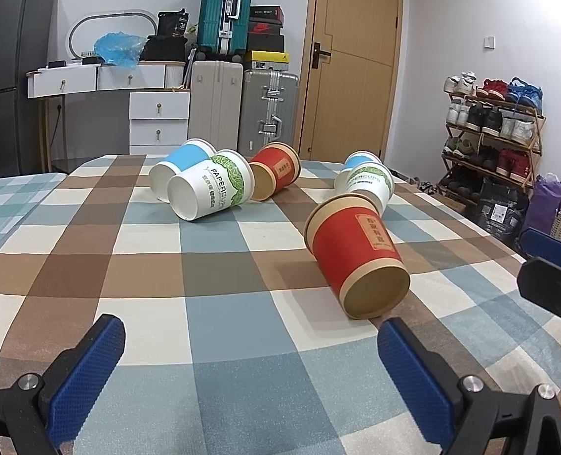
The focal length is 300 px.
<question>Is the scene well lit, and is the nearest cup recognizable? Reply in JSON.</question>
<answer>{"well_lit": true, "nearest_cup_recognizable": true}</answer>
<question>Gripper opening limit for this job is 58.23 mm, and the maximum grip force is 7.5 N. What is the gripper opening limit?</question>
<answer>58.23 mm</answer>
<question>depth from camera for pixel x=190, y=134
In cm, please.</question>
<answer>191.8</answer>
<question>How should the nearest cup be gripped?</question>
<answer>Close the jaws gently around its sides, since a paper cup can crush easily.</answer>
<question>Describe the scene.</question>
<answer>Several paper cups lie on their sides on a table with a checked cloth, with gripper fingers in the foreground. Behind the table are suitcases, a white desk with drawers, a wooden door and a rack of shoes.</answer>
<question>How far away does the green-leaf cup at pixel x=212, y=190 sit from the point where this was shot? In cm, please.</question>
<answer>35.0</answer>
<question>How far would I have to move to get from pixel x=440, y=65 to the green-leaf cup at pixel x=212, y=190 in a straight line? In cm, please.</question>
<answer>289.4</answer>
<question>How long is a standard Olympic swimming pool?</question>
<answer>A standard Olympic swimming pool is 50 metres long.</answer>
